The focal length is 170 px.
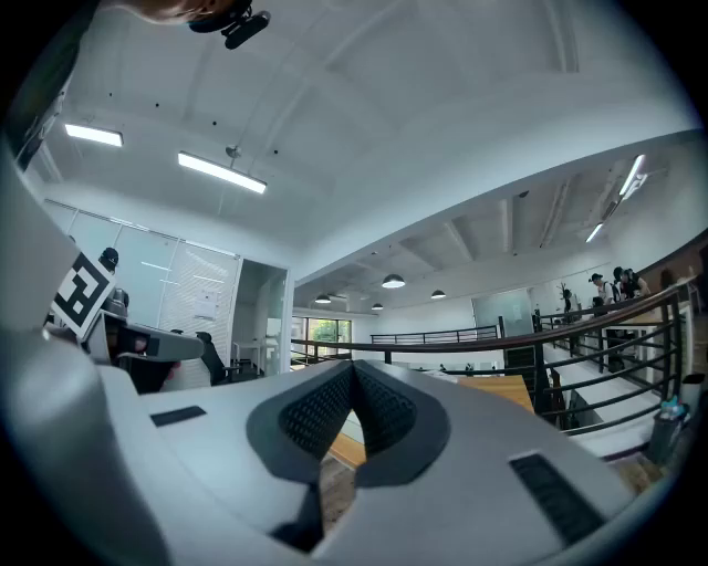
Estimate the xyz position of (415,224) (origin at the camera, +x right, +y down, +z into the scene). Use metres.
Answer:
(0.633, -0.554, 1.637)

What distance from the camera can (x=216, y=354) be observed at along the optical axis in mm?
1888

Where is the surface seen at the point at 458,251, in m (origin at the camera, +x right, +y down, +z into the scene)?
(3.813, -0.974, 5.504)

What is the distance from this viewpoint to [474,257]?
5.74 metres

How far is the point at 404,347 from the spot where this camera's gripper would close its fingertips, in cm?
155.8

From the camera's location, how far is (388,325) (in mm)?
8475

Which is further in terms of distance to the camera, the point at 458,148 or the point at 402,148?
the point at 402,148

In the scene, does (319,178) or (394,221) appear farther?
(319,178)

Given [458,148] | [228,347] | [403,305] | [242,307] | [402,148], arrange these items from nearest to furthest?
[458,148]
[402,148]
[228,347]
[242,307]
[403,305]

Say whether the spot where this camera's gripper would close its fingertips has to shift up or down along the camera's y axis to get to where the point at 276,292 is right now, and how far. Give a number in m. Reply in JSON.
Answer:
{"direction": "down", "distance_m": 0.262}

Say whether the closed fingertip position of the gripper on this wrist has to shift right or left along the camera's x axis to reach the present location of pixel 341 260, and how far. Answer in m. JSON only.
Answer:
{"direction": "left", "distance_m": 0.192}

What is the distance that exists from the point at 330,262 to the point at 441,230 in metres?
3.65

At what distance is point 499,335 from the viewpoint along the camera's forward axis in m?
4.92

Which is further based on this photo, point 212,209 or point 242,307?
point 242,307

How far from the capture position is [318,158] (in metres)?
2.41

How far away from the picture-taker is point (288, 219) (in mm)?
3508

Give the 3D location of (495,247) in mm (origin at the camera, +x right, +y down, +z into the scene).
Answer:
(5129, -1131, 4980)

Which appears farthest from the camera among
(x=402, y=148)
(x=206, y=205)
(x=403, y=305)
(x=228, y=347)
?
(x=403, y=305)

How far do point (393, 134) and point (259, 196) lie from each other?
2.69 metres

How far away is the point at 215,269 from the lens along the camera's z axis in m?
2.33

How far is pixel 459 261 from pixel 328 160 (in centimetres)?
625.4

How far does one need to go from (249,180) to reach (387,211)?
1.78 m

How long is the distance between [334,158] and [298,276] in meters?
2.31

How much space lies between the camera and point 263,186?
1.84 meters

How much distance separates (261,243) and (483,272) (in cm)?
770.2

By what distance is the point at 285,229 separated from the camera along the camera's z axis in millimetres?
3399

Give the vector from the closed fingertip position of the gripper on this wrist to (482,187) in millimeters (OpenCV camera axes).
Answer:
(1133, -851, 1036)
